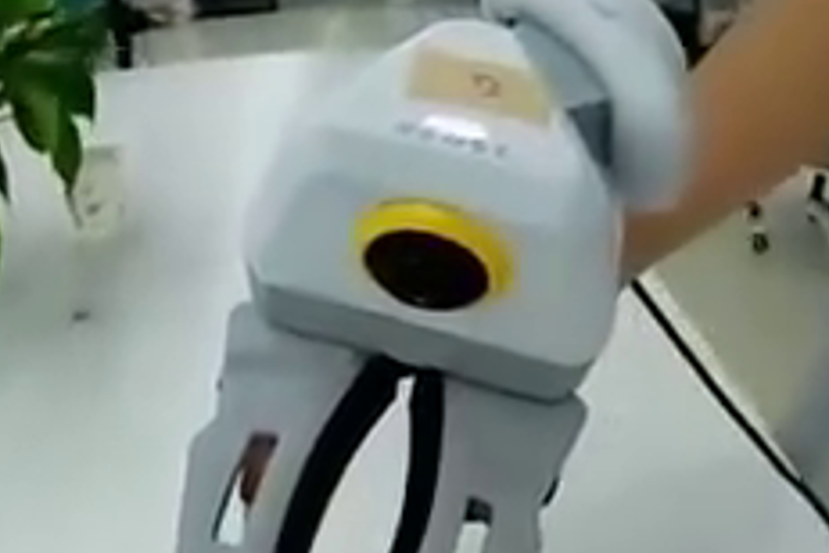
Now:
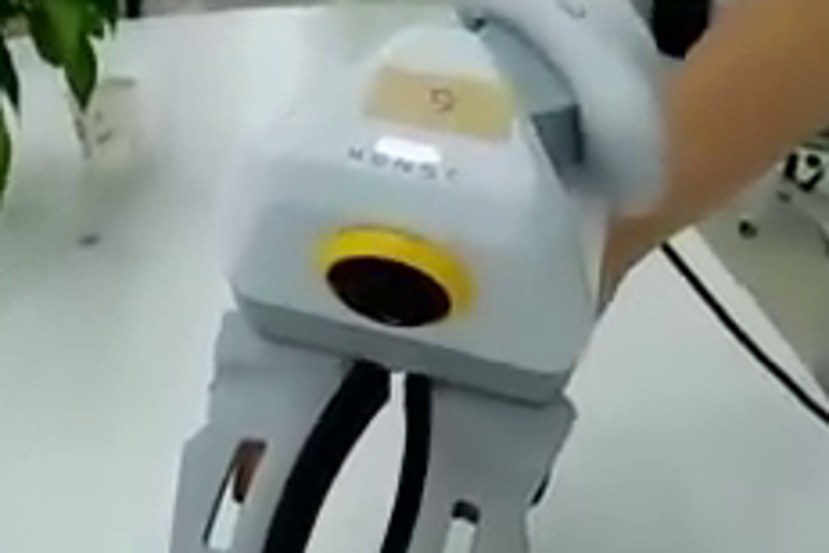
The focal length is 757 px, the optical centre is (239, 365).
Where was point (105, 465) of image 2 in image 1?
[94, 543]
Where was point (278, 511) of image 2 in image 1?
moved
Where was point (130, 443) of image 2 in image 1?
[117, 522]
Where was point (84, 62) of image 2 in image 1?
[68, 143]
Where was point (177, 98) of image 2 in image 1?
[165, 161]
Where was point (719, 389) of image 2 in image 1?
[675, 452]
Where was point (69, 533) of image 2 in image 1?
out of view
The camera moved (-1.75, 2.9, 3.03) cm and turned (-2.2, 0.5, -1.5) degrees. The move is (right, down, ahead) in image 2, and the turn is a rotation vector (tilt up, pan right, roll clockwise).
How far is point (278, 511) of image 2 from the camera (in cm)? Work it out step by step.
Same point in image 1: it moved, so can't triangulate
Depth ≈ 16.7 cm
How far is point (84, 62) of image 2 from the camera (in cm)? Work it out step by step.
Same point in image 1: (68, 143)
Lens distortion: too large to triangulate
Depth ≈ 53.9 cm
